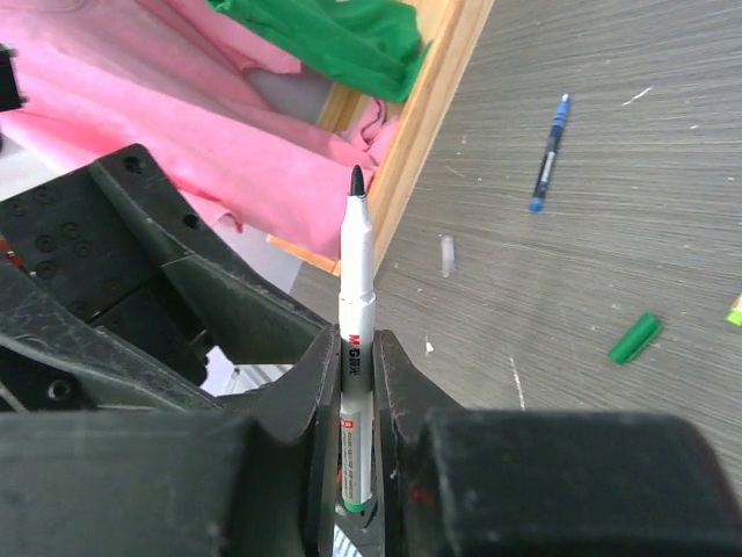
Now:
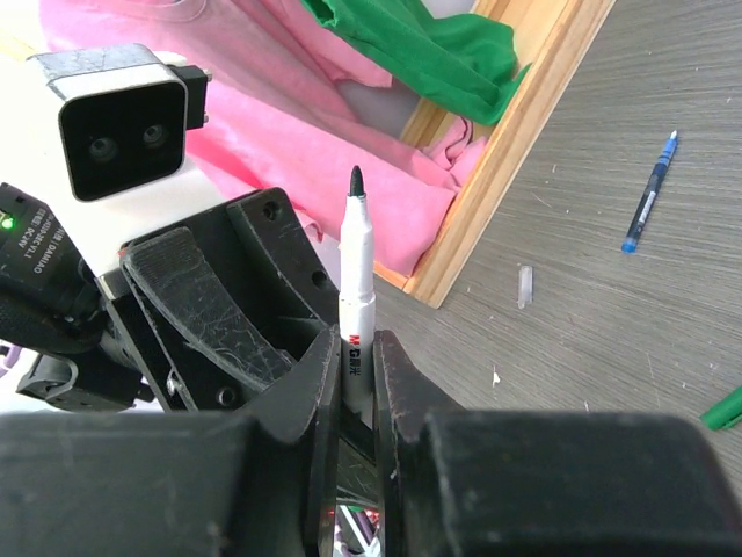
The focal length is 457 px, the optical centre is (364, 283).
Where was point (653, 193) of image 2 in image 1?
[552, 153]
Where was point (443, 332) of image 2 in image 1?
[376, 310]
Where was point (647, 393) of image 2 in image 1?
[563, 340]
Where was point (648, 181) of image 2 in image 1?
[547, 143]
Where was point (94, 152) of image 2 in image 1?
moved
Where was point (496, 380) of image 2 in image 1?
[429, 349]
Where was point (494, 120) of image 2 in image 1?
[403, 97]
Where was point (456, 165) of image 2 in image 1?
[373, 145]
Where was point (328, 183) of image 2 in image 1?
[242, 173]
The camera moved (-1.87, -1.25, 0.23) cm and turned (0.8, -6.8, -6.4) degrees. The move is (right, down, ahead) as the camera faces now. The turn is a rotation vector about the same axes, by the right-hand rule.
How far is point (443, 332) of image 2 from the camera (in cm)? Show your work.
Match in image 1: (376, 310)
Lens distortion: small
Corrected for the turn = (376, 310) rotated by (-0.8, 6.8, 6.4) degrees = (427, 321)
Parallax in x = 427 - 443 = -16 px
Pixels from centre = 427 - 364 = 63 px
Depth = (focal length * move right - pixels from centre * move ahead) / parallax = (457 * (-1.87) - 63 * 0.23) / (-16) = (-854.59 - 14.49) / (-16) = -869.08 / (-16) = 54.3 cm
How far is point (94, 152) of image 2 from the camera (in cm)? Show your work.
Match in image 1: it moved, so can't triangulate
Depth by eye ≈ 14.3 cm
